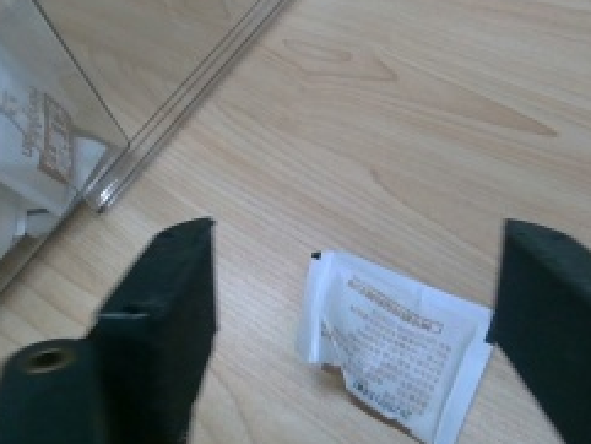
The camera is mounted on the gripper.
Find the distance between pixel [373, 128] and the camera. Tell me briefly.
It's 227 mm away.
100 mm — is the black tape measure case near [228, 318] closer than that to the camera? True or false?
I can't spot any black tape measure case.
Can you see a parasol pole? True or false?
false
Less than 410 mm from the camera: is that where pixel [523, 104] is? True or false?
true
Report the point-to-point distance between the lone sachet near [393, 344] and pixel [278, 109]. Tell me briefly.
About 118 mm, straight-line.
